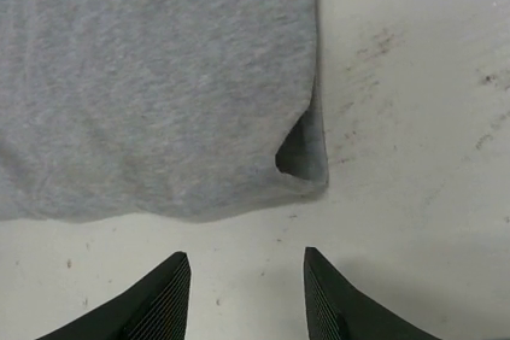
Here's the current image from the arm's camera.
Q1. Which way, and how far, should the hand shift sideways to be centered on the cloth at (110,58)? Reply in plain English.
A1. Measured left/right from the fingertips, the cloth at (110,58) sits 74 mm left.

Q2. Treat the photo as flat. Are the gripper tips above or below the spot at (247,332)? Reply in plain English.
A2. In the photo, the gripper tips are above the spot at (247,332).

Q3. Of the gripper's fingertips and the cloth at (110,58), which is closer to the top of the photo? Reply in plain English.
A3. The cloth at (110,58) is closer to the top edge than the gripper's fingertips.

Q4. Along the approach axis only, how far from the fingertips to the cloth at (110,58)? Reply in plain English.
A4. The cloth at (110,58) lies ahead of the gripper tips, along the gripper axis, by 136 mm.

